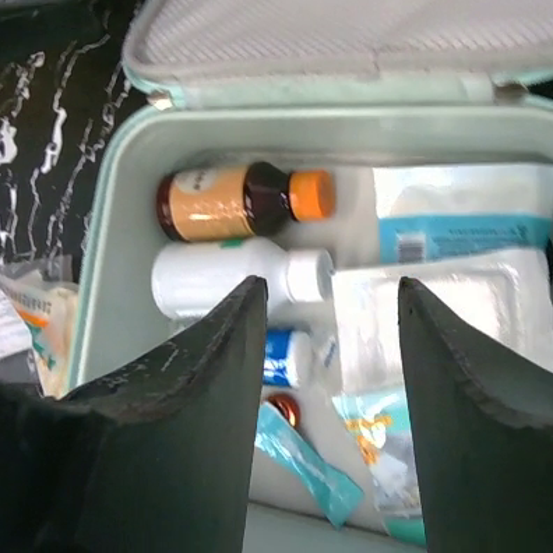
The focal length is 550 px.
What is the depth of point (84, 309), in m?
0.28
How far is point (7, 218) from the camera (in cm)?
42.9
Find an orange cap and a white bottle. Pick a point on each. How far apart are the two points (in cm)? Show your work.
Orange cap: at (312, 193), depth ≈ 29.9 cm
White bottle: at (193, 274), depth ≈ 30.8 cm
Offset across the image ≈ 8.1 cm
Depth offset = 30.8 - 29.9 = 0.9 cm
Total distance = √(offset across the image² + depth offset²) = √(8.1² + 0.9²) = 8.1 cm
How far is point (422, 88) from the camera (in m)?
0.24
